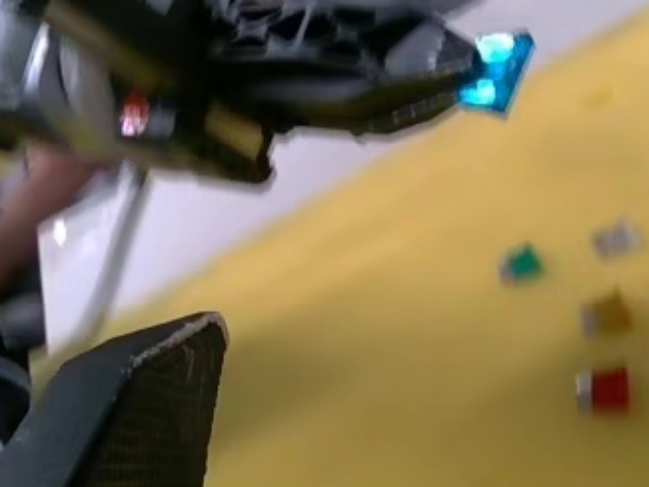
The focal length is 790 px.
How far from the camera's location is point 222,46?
0.205 meters

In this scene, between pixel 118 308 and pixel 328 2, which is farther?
pixel 118 308

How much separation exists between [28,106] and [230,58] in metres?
0.091

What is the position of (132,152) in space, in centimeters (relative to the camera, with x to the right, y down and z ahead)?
(-5.3, -2.6, 23.0)

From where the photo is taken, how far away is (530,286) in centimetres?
32.7

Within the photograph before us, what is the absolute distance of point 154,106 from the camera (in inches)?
8.27

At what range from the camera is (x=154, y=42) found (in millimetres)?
197

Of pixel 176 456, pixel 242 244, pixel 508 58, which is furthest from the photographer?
pixel 242 244

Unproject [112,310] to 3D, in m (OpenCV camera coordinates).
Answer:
(-0.122, 0.040, 0.476)

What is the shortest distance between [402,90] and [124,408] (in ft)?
0.391

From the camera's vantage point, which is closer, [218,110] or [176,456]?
[176,456]

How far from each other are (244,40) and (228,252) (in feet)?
0.921

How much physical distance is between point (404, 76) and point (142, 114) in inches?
3.02

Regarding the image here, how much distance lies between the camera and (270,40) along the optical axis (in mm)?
195

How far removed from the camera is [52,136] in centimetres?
27.0

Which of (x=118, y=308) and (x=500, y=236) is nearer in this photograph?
(x=500, y=236)

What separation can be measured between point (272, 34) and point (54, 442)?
146 millimetres

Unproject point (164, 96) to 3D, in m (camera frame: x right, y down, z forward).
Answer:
(-0.040, -0.037, 0.207)

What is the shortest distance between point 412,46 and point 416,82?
0.010 meters

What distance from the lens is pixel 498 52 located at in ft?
0.524

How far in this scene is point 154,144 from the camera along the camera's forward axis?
214 millimetres

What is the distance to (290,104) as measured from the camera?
0.646ft

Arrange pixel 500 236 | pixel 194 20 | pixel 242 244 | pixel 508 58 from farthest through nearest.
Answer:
pixel 242 244 → pixel 500 236 → pixel 194 20 → pixel 508 58
